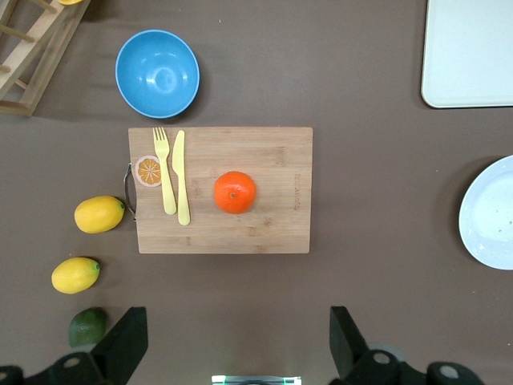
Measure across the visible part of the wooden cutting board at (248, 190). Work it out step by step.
Actual size ≈ 32.2 cm
Opposite edges: (135, 190), (310, 190)
Size in pixels = 310 - 135 = 175 px
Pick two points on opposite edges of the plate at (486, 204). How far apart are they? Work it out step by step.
Actual size ≈ 18.4 cm
Opposite edges: (485, 169), (485, 264)
Size in pixels = 264 - 169 = 95 px
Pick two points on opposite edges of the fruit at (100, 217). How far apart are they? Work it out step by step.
Actual size ≈ 6.1 cm
Opposite edges: (95, 197), (104, 231)
Size in pixels = √((104 - 95)² + (231 - 197)²) = 35 px
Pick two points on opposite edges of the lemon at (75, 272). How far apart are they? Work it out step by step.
Actual size ≈ 6.5 cm
Opposite edges: (75, 257), (75, 293)
Size in pixels = 293 - 257 = 36 px
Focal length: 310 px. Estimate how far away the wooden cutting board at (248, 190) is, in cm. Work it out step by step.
Depth = focal length · actual size / size in pixels = 310 · 32.2 / 175 = 57.0 cm
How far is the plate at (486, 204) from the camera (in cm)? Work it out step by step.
Depth = focal length · actual size / size in pixels = 310 · 18.4 / 95 = 60.0 cm
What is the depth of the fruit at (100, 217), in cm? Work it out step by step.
Depth = focal length · actual size / size in pixels = 310 · 6.1 / 35 = 54.0 cm
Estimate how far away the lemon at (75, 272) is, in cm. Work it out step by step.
Depth = focal length · actual size / size in pixels = 310 · 6.5 / 36 = 56.0 cm
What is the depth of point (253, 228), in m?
0.587
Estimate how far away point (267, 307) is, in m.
0.633
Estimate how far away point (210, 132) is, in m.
0.552
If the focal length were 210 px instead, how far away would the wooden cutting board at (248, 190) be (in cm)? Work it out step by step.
Depth = focal length · actual size / size in pixels = 210 · 32.2 / 175 = 38.6 cm
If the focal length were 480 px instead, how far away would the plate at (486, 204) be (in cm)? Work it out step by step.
Depth = focal length · actual size / size in pixels = 480 · 18.4 / 95 = 93.0 cm
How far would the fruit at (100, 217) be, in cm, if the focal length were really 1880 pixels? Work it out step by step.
Depth = focal length · actual size / size in pixels = 1880 · 6.1 / 35 = 327.7 cm
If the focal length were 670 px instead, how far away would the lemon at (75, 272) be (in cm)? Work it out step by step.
Depth = focal length · actual size / size in pixels = 670 · 6.5 / 36 = 121.0 cm
